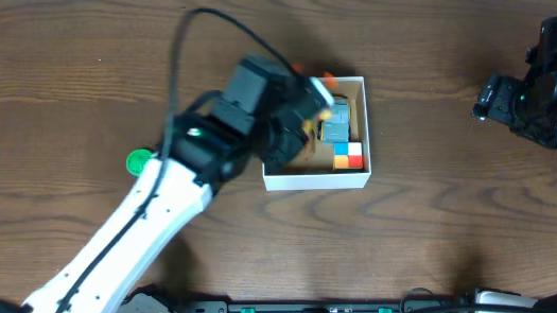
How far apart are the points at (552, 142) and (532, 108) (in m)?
0.100
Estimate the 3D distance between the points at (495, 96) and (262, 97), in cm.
35.4
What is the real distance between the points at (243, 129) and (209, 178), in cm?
7.9
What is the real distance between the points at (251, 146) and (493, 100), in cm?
36.7
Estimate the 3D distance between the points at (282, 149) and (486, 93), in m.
0.310
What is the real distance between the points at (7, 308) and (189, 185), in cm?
17.5
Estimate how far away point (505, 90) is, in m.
0.677
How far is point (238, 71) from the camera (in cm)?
50.9
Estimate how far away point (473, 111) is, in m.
0.705
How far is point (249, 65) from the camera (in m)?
0.505
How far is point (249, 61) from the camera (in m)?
0.508
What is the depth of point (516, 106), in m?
0.650
